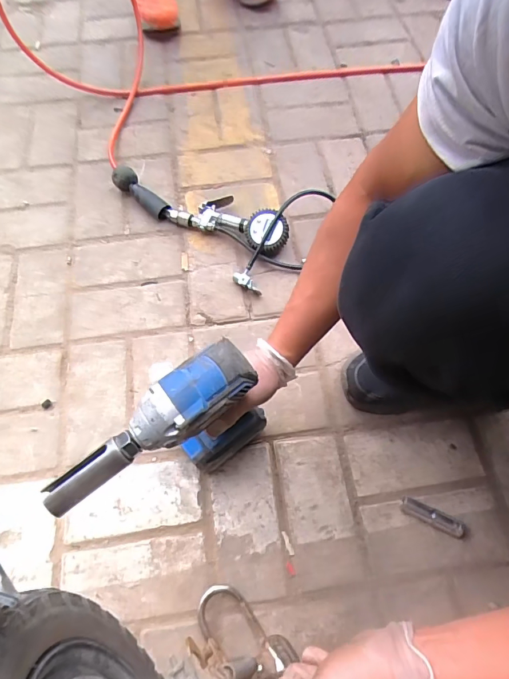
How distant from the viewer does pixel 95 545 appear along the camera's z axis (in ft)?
1.76

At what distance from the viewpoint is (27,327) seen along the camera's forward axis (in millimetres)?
667

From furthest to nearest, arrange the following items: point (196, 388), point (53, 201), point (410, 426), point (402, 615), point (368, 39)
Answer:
point (368, 39)
point (53, 201)
point (410, 426)
point (402, 615)
point (196, 388)

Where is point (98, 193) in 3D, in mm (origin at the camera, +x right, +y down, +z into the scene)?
(-293, -274, 767)

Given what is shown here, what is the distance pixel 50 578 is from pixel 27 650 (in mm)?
301

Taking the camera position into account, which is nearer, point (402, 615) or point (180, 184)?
point (402, 615)

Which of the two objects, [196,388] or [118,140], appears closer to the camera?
[196,388]

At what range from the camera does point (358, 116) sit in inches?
34.06

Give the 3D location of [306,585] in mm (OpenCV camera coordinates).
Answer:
(66, 309, 512)

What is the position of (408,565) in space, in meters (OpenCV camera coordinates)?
(0.196, 0.288, 0.520)

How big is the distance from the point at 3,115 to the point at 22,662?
958 millimetres

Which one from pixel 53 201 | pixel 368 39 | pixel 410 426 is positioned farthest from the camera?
pixel 368 39

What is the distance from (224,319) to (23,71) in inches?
28.39

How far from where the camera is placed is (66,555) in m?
0.53

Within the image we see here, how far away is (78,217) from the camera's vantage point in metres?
0.74

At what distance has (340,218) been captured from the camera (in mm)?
409

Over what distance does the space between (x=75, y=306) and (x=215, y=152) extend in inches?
15.85

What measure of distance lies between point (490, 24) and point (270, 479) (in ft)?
1.70

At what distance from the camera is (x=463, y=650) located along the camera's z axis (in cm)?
27.0

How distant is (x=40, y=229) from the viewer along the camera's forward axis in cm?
74.0

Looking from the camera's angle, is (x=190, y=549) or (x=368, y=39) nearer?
(x=190, y=549)

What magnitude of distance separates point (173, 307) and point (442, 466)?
0.47m

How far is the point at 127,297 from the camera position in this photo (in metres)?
0.69
